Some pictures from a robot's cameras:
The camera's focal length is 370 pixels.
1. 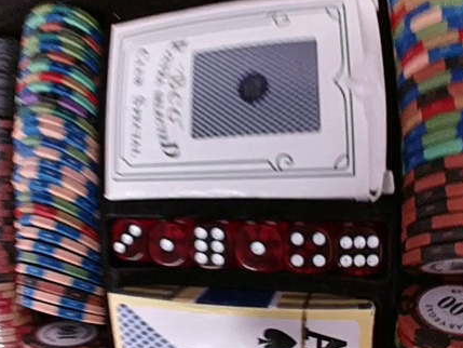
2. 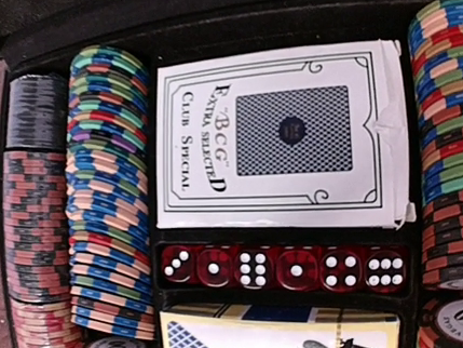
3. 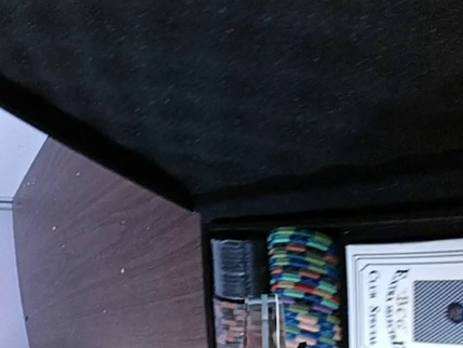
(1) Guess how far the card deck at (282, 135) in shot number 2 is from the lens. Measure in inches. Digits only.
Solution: 4.8
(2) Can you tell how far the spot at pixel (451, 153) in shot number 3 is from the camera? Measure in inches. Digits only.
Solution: 4.9
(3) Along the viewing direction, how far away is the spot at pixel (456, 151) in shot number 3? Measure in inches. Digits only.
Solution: 4.9
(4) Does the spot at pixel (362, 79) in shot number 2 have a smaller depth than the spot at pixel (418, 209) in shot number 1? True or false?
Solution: False
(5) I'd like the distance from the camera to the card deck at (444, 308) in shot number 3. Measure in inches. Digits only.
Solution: 5.1
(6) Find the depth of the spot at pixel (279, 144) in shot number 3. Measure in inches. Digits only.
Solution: 6.4
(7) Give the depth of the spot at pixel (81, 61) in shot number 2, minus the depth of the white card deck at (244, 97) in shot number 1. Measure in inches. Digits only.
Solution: 1.3
